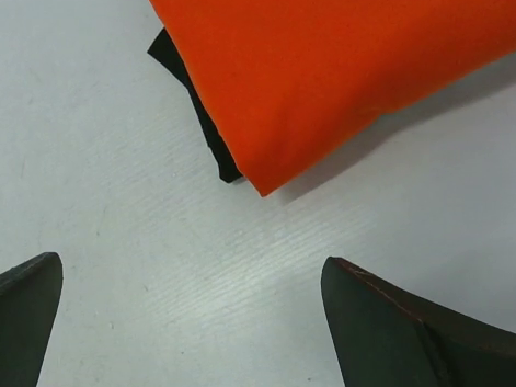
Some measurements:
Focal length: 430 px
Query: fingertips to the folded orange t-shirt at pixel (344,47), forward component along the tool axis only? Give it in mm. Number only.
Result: 115
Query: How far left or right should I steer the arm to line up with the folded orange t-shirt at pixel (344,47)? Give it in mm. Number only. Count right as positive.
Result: +74
